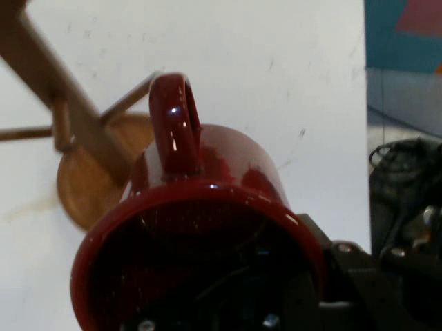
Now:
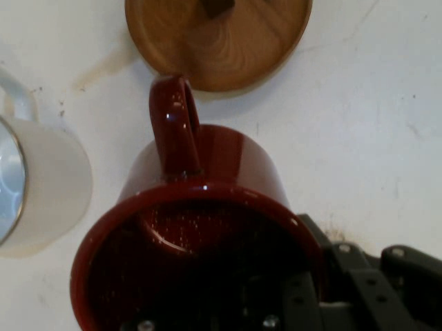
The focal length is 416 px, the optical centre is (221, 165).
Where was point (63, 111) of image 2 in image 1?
out of view
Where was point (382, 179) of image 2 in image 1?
out of view
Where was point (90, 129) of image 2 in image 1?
[5, 256]
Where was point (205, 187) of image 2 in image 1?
moved
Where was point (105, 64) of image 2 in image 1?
[33, 204]
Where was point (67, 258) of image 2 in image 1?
out of view
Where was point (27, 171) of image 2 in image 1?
out of view
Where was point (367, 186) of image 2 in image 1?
out of view
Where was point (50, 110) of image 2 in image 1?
out of view
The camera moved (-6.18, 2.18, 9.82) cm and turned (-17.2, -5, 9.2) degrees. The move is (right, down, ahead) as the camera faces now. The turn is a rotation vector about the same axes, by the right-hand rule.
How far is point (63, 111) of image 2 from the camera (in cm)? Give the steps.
In image 1: out of view, so can't triangulate
Depth ≈ 37.5 cm
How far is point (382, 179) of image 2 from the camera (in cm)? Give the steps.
In image 1: out of view, so can't triangulate
Depth ≈ 32.2 cm
